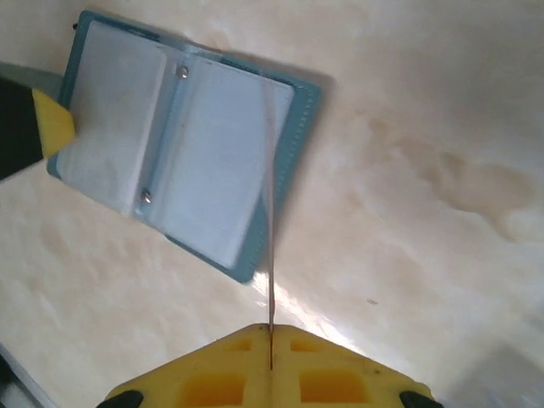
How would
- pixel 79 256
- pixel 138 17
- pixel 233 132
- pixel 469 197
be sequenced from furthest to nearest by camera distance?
pixel 79 256 > pixel 138 17 > pixel 233 132 > pixel 469 197

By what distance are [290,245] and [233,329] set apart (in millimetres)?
60

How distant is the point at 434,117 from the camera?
180 millimetres

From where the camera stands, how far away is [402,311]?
195mm

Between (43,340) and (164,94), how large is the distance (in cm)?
19.6

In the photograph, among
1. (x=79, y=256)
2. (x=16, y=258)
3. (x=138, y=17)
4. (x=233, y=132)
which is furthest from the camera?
(x=16, y=258)

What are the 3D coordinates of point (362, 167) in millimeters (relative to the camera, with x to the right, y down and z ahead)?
(43, -17, 194)

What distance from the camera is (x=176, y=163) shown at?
0.717 ft

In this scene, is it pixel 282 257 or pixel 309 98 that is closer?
pixel 309 98

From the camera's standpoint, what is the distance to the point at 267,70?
7.70 inches

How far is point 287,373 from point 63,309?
252 mm

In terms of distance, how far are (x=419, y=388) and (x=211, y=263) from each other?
161mm

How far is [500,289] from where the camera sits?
0.18m

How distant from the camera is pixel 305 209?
0.21 metres

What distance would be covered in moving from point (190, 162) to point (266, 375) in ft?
0.53

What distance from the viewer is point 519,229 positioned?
173mm

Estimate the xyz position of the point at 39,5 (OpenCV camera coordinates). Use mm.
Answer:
(-148, -126, 254)

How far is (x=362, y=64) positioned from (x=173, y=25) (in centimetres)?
10.6

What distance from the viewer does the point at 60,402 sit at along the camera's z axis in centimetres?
28.5

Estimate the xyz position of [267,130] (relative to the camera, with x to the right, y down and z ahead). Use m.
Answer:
(-0.002, -0.035, 0.198)

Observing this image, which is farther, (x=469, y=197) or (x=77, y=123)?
(x=77, y=123)

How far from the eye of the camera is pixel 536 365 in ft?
0.58

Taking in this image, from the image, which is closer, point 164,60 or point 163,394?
point 163,394
